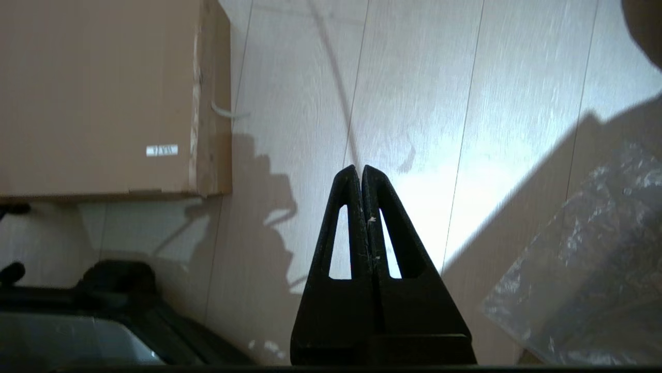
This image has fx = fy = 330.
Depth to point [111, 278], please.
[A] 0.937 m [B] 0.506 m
[B]

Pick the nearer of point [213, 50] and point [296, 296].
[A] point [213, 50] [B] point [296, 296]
[A]

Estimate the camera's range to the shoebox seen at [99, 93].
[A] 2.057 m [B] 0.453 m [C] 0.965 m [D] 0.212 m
[B]

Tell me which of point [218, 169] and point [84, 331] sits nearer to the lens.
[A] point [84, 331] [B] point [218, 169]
[A]

